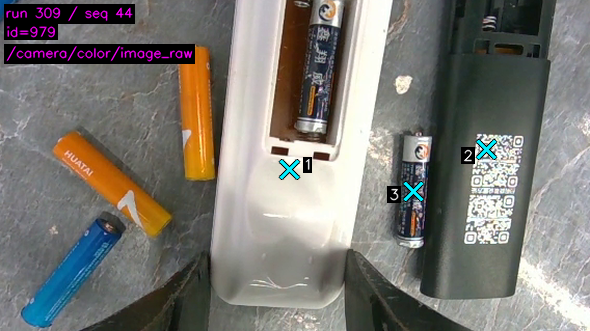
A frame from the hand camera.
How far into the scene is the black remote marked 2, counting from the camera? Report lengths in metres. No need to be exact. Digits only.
0.14
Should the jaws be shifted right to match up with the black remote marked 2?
yes
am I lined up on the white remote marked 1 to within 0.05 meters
yes
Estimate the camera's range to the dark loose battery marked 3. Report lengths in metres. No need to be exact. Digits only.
0.15
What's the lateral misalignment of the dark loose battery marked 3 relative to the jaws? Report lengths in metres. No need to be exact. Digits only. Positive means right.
0.05
